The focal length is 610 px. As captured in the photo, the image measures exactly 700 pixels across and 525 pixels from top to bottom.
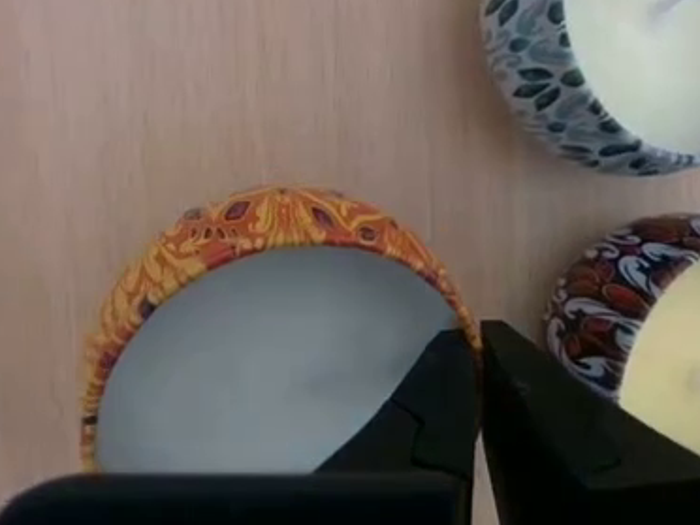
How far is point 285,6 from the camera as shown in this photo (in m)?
0.120

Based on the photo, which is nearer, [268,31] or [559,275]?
[268,31]

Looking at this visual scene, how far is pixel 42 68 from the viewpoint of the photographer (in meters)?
0.113

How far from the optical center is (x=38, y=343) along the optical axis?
0.123 metres

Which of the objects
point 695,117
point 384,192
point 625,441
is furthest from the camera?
point 384,192

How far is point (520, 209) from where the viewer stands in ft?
0.451

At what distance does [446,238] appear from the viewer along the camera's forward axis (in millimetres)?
135

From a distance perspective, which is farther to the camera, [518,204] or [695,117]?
[518,204]

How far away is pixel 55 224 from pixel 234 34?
4.9 cm

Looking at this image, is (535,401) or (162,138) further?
(162,138)

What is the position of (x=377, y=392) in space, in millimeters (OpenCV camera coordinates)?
(5, 24, 114)

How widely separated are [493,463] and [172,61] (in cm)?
9.2

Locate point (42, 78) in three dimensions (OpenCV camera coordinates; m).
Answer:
(-0.054, -0.033, 0.113)

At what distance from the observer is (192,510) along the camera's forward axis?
0.119ft

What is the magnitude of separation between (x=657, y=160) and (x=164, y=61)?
0.093m

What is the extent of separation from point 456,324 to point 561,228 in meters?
0.053

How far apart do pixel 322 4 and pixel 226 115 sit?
30 mm

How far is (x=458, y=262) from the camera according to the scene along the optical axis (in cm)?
13.6

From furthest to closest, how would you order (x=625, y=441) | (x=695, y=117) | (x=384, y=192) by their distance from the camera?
(x=384, y=192)
(x=695, y=117)
(x=625, y=441)

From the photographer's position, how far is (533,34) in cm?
9.8

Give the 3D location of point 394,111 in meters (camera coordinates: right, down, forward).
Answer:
(0.010, -0.032, 0.128)

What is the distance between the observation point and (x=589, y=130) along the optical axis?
102 mm

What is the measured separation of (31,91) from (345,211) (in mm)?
61
